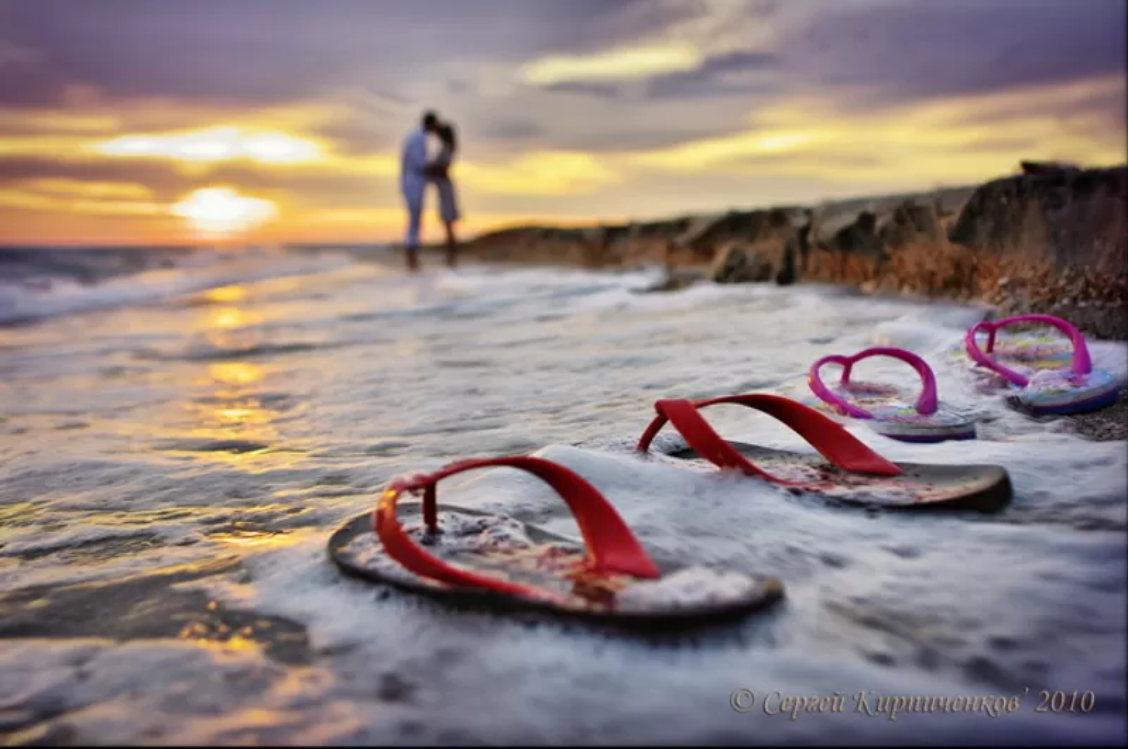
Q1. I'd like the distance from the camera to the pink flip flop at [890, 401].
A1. Approx. 94.6 cm

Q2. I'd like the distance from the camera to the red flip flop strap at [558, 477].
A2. Approx. 66.4 cm

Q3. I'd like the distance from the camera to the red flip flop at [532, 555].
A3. Approx. 66.4 cm

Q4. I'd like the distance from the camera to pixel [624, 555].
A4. Approx. 63.9 cm

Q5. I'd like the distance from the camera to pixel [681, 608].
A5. Approx. 59.7 cm

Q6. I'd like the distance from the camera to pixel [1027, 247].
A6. Approx. 138.5 cm

